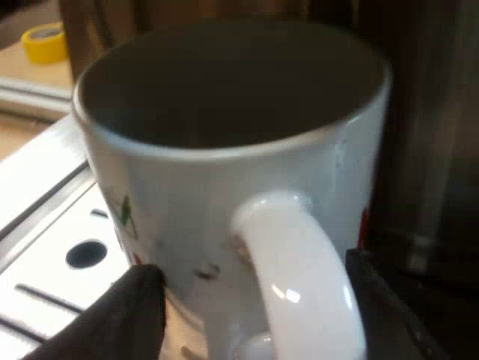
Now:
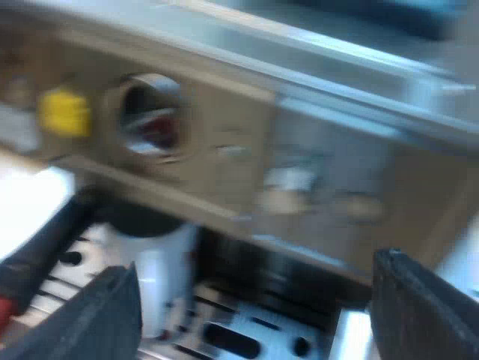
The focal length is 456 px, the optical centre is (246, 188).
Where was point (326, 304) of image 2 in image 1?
out of view
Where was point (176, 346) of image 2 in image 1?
out of view
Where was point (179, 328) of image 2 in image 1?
out of view
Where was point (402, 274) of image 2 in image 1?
on the gripper
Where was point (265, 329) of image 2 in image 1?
out of view
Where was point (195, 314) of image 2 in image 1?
out of view
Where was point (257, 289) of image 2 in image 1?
out of view
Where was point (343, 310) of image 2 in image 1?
out of view
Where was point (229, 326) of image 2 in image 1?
out of view
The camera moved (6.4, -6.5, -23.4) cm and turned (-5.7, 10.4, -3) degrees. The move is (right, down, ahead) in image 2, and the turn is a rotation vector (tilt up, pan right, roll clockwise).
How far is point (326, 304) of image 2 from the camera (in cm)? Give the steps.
Same point in image 1: out of view, so can't triangulate
Estimated depth ≈ 43.2 cm
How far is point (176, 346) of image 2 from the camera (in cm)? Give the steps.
Same point in image 1: out of view, so can't triangulate
Estimated depth ≈ 39.1 cm
